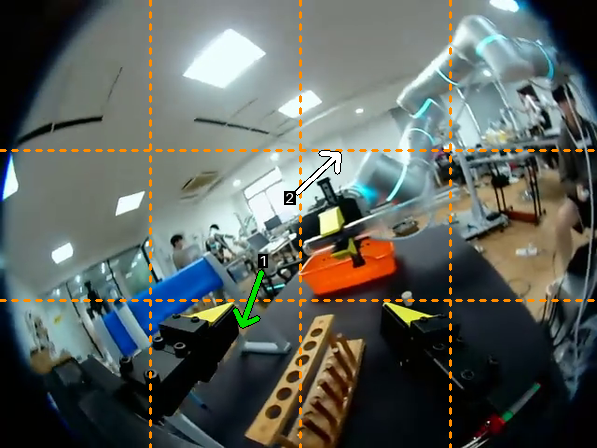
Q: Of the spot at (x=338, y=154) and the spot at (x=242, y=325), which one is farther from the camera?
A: spot at (x=338, y=154)
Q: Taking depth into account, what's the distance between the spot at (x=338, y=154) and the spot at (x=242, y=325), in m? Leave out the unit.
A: 4.59
